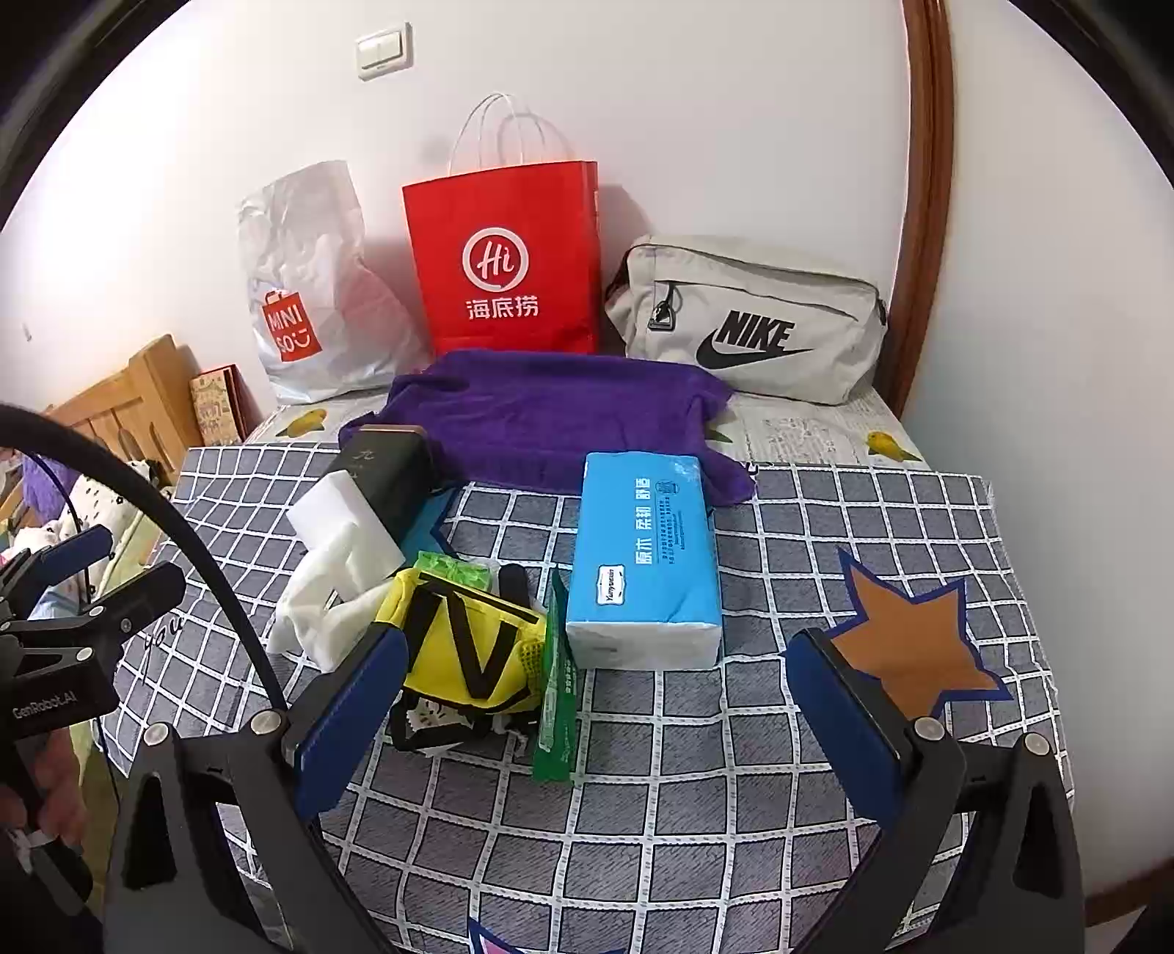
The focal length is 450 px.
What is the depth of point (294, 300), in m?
0.43
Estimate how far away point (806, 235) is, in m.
0.54
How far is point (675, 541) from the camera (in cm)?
27.4
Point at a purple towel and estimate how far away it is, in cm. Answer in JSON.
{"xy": [507, 419], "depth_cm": 48.7}
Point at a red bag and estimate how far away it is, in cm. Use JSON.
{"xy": [503, 243], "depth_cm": 47.2}
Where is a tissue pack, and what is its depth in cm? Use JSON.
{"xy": [646, 601], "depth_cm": 24.5}
